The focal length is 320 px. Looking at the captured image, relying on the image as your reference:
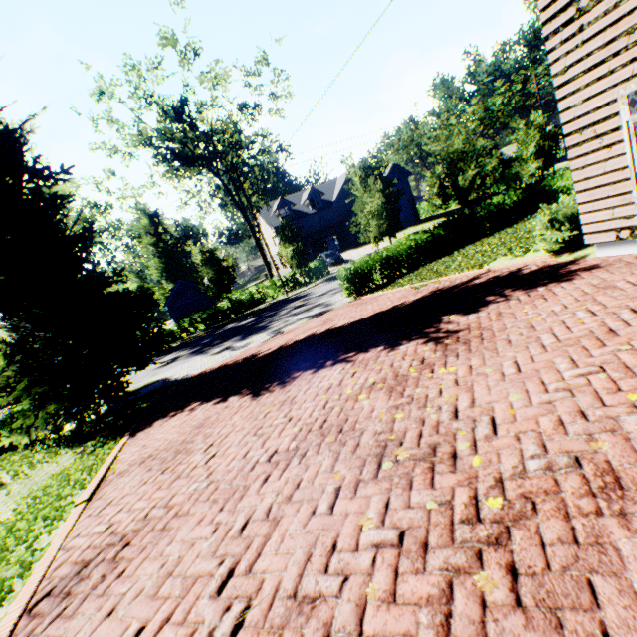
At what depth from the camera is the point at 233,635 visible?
204 cm

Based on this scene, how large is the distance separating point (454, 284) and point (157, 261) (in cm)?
6812

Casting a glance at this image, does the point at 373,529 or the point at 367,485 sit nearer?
the point at 373,529

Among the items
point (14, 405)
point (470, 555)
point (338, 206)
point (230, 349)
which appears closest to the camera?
point (470, 555)

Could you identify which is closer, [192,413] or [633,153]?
[633,153]

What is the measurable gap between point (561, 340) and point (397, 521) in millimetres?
2969

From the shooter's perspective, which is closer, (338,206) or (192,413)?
(192,413)

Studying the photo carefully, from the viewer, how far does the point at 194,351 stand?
66.6ft

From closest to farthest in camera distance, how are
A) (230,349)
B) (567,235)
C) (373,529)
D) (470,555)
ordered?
(470,555), (373,529), (567,235), (230,349)

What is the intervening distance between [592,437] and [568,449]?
0.21 meters

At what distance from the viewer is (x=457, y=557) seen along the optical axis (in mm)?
1942

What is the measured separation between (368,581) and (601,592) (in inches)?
47.4

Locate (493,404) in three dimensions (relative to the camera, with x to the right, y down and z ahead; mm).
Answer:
(1739, 857, 3170)

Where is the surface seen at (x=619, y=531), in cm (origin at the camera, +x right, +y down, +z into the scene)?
(165, 117, 174)

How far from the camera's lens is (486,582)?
69.1 inches

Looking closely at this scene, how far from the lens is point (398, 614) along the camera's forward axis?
1.78m

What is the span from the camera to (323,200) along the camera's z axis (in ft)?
163

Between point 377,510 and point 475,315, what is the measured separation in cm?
425

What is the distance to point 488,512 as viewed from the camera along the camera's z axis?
2.14 meters

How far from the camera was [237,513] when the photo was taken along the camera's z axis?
10.3ft

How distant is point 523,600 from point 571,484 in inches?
33.5

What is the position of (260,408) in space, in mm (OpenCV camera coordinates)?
(-1034, 1600, 5656)

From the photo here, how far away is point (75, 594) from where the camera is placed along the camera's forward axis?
2973 mm
